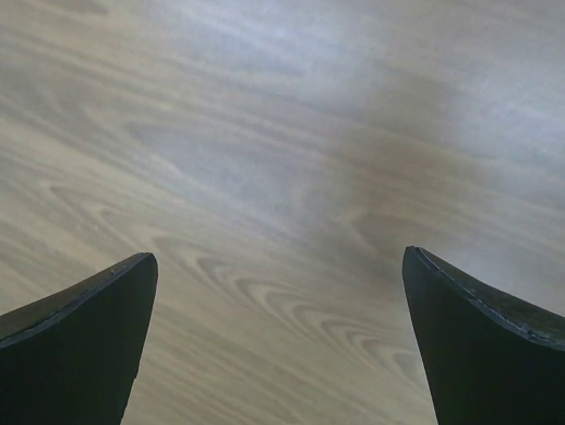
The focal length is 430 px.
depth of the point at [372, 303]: 25.6 cm.
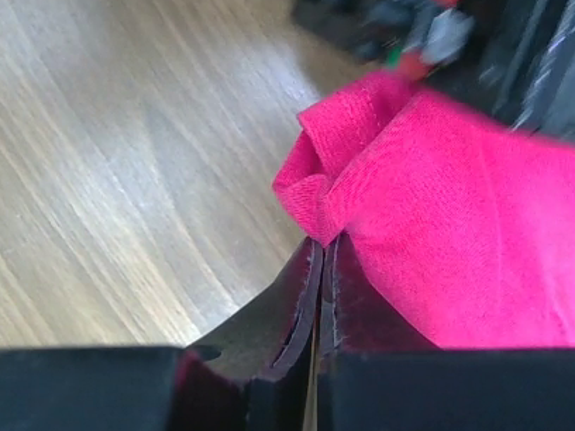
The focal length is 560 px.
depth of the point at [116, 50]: 21.1 cm.
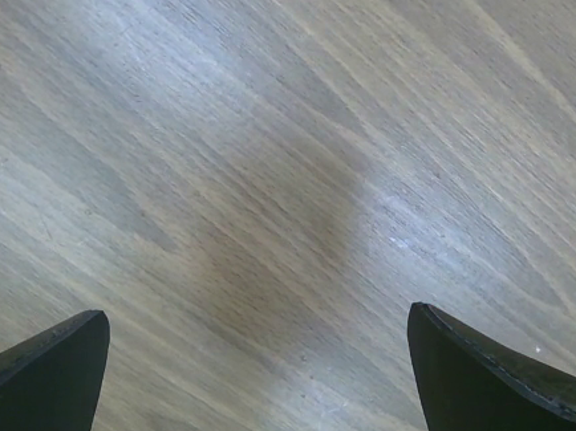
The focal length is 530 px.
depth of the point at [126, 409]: 21.1 cm.
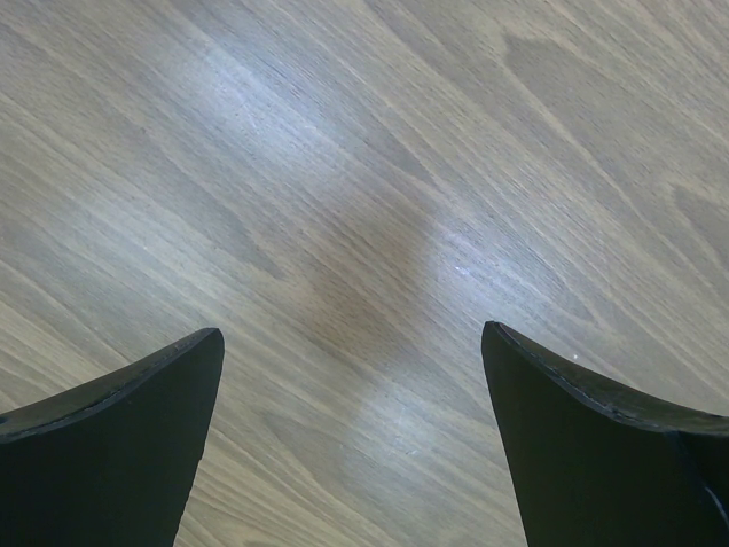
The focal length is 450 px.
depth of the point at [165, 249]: 21.8 cm.
